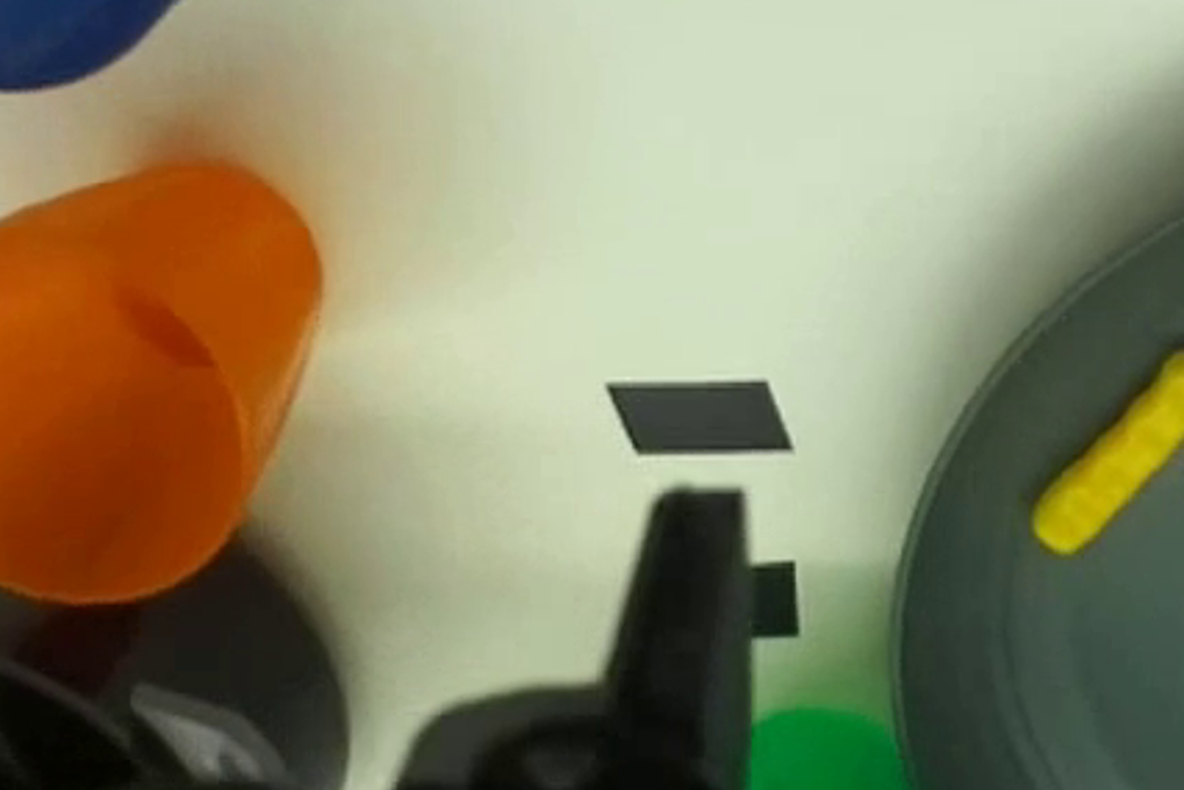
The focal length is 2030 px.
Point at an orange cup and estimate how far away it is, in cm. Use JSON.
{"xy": [76, 345], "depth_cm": 44.6}
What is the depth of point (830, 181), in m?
0.437
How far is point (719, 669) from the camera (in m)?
0.131
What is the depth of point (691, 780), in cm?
11.6
